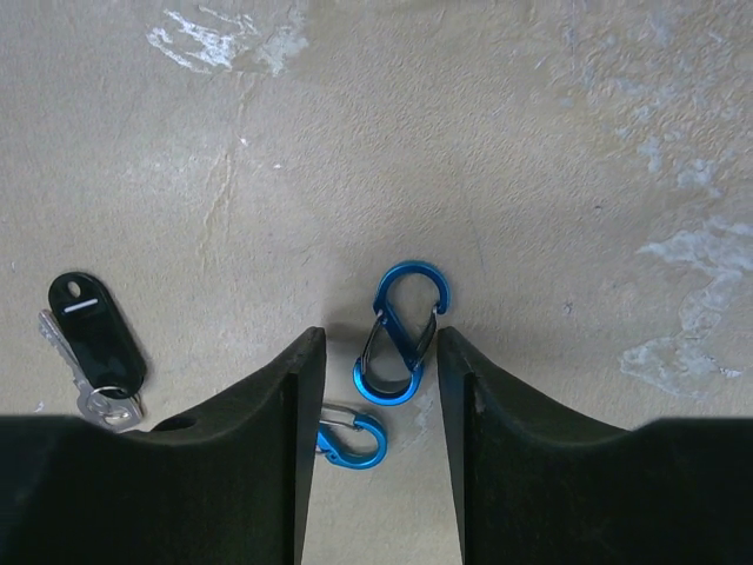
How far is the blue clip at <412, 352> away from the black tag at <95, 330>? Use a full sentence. Measured point to point, the blue clip at <412, 352> and the black tag at <95, 330> are 11cm apart.
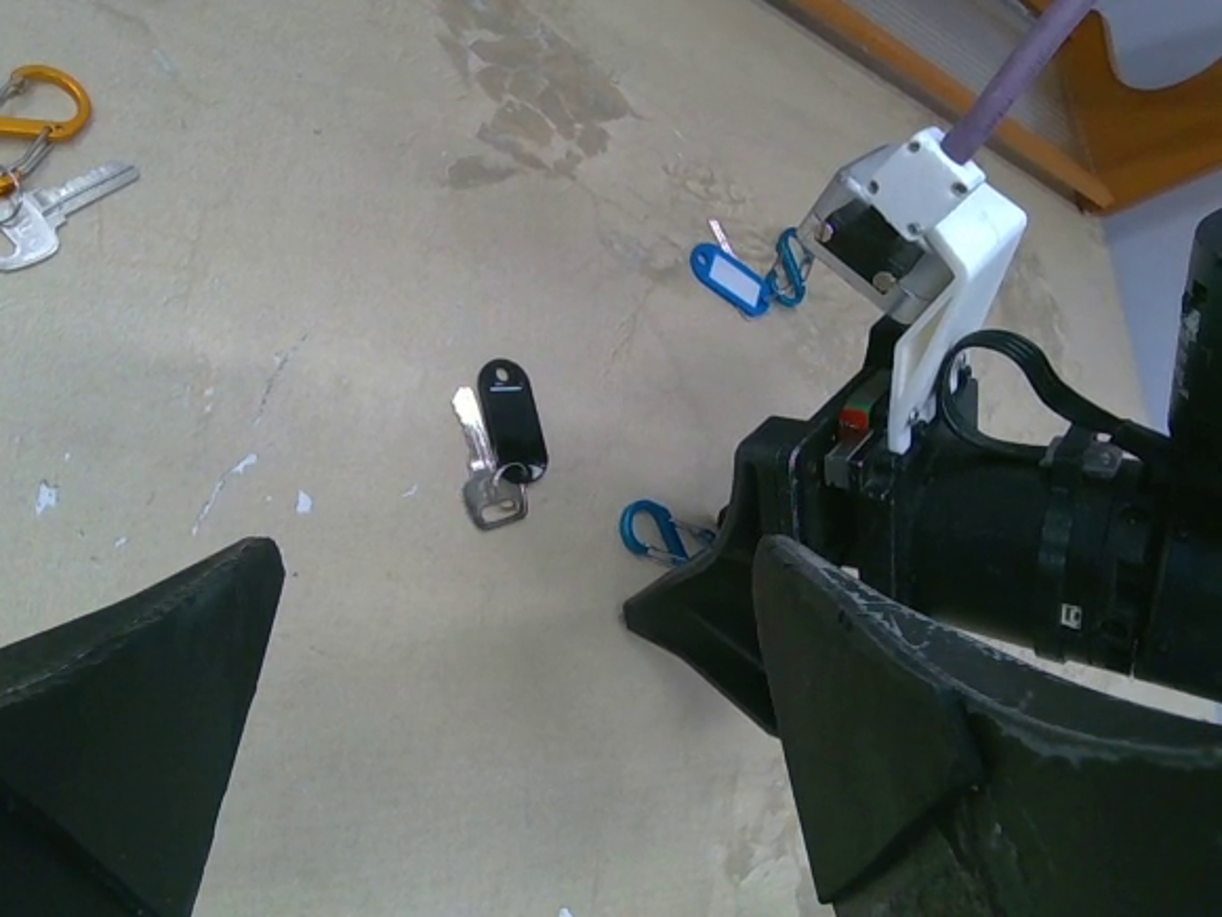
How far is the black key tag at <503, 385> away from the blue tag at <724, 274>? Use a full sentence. Measured point to point, the black key tag at <503, 385> and the blue tag at <724, 274> are 14cm apart.
